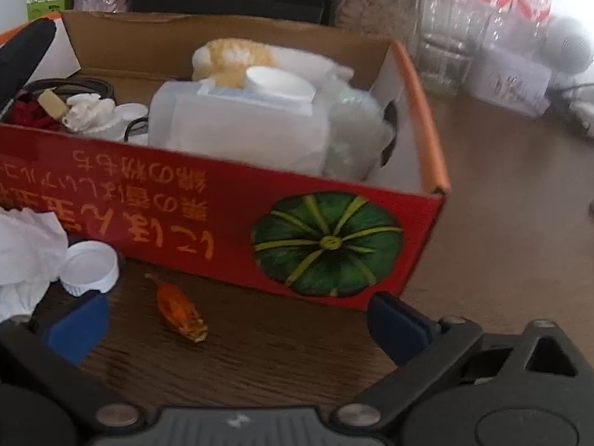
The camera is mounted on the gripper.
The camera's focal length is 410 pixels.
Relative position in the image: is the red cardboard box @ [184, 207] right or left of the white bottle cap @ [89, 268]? Right.
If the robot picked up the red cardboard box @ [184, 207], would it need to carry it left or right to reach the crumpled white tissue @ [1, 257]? Left.
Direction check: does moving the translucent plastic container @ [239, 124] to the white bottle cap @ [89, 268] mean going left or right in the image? Left.
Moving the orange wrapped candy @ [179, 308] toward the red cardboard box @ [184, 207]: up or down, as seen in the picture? Up.
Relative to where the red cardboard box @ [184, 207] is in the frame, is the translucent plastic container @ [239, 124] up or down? Up.
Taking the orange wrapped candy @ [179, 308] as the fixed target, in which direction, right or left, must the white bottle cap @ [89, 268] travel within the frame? Right.
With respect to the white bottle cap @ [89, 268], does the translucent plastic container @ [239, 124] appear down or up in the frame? Up.
